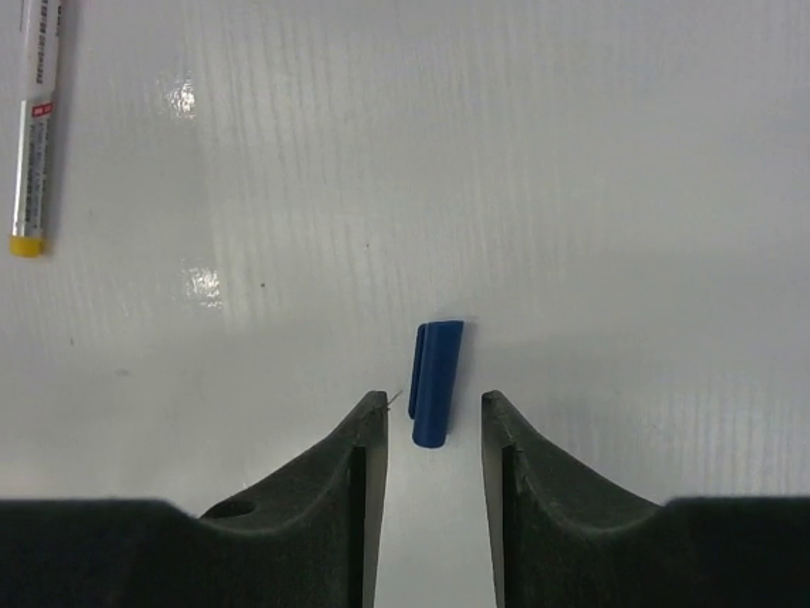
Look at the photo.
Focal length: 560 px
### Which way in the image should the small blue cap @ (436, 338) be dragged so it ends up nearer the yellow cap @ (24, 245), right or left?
left

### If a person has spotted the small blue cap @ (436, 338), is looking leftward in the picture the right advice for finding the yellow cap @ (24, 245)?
yes

